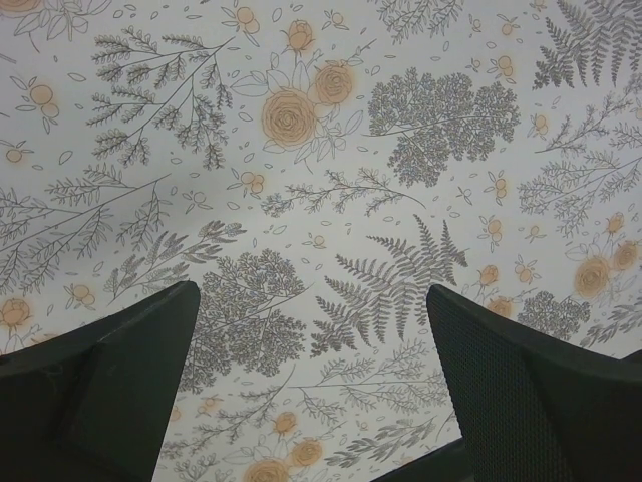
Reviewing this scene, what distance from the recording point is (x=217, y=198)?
28.2 centimetres

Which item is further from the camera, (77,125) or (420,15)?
(420,15)

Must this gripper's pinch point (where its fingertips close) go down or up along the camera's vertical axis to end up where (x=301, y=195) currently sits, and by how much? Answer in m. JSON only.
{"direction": "up", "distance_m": 0.055}

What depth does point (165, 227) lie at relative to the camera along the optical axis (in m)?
0.28

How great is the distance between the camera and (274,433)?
33.6 centimetres

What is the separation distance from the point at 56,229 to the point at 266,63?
0.18 meters

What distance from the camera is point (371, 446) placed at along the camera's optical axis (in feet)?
1.19

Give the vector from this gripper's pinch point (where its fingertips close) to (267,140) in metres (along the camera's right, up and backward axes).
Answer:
(-0.031, 0.092, -0.131)

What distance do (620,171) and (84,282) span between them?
0.46 meters

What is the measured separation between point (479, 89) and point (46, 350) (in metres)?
0.33

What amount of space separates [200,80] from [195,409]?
248 mm

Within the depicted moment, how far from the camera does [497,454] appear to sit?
0.09m

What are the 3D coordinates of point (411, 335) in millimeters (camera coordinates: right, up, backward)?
(87, -80, -345)

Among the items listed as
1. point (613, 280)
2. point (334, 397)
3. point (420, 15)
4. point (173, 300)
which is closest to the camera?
point (173, 300)

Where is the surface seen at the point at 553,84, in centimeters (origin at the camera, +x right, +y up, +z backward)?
(19.9, 13.2, -32.2)

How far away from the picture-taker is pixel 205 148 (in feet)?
0.89

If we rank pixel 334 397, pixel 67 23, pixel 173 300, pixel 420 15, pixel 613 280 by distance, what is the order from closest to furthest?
pixel 173 300 → pixel 67 23 → pixel 420 15 → pixel 334 397 → pixel 613 280

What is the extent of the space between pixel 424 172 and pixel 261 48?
153 millimetres

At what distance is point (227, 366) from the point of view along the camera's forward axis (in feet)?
1.02

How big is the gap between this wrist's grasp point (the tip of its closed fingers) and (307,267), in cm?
16.0

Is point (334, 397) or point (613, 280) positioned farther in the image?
point (613, 280)

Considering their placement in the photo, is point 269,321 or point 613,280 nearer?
point 269,321

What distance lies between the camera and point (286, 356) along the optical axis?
1.057 ft

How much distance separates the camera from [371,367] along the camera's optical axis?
0.34 metres

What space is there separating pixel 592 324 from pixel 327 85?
351mm

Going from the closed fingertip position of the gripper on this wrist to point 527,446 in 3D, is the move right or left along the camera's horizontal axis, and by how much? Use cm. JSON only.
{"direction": "right", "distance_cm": 4.5}

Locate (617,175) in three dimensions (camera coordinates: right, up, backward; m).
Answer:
(0.280, 0.064, -0.357)
